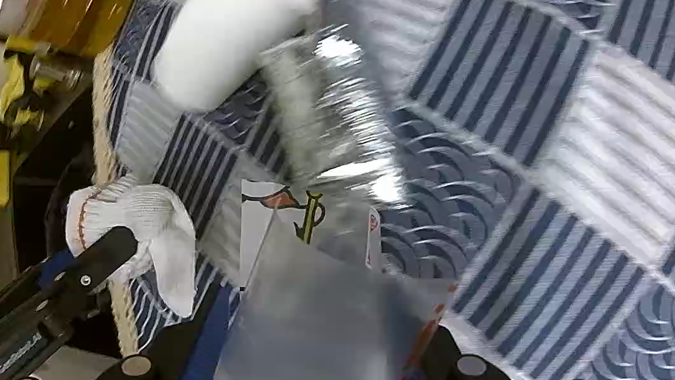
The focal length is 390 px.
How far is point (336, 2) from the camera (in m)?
0.205
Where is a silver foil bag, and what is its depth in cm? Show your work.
Position in the image: (324, 74)
Endpoints: (278, 123), (384, 94)
Size in pixels = sqrt((384 - 278)^2 + (123 - 94)^2) = 110 px
Real size: about 5.0 cm
Distance = focal length * real size / size in pixels = 390 * 5.0 / 110 = 17.7 cm
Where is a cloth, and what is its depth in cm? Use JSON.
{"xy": [152, 212], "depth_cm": 18.7}
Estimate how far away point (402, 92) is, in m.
0.183
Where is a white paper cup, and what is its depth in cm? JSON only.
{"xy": [243, 6], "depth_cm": 17.2}
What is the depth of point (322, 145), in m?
0.167
